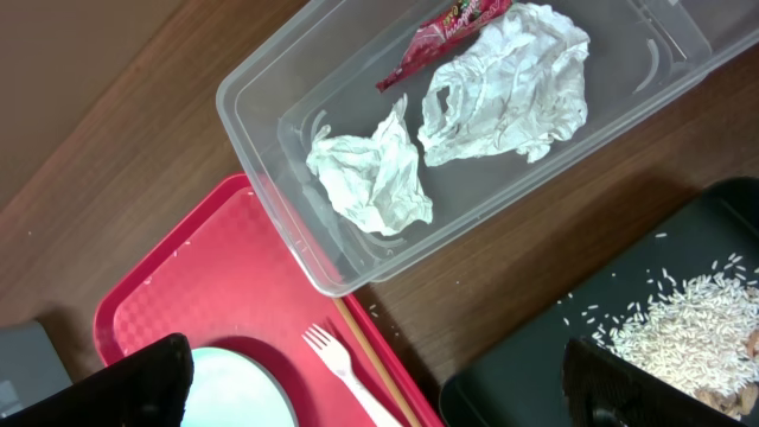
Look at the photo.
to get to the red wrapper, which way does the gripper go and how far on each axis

For the jaws to reach the red wrapper, they need to travel 3.3 cm to the right, 5.7 cm up and 27.6 cm forward.

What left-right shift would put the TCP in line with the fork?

The off-center distance of the fork from the gripper centerline is 4.7 cm to the left.

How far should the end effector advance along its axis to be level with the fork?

Projected onto the approach axis, the distance from the fingertips to the fork comes to 20.4 cm.

